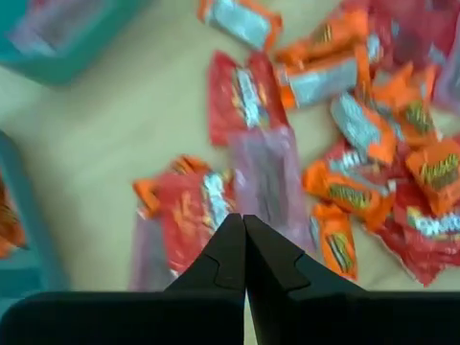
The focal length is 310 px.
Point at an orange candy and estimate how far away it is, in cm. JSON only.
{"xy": [440, 167], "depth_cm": 25.5}
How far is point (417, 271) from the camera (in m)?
0.258
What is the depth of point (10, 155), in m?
0.247
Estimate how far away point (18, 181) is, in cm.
24.2
